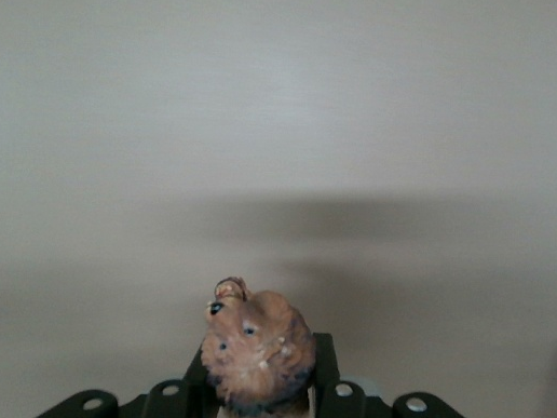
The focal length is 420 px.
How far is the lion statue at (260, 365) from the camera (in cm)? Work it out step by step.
Actual size ≈ 3.3 cm
Endpoints: (203, 365), (314, 365)
Size in the image = 314 − 203 = 111 px
Depth = focal length × actual size ÷ size in the image = 420 × 3.3 ÷ 111 = 12.5 cm
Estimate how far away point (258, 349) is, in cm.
11.8
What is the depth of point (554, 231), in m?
0.276
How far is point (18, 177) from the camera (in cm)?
28.2
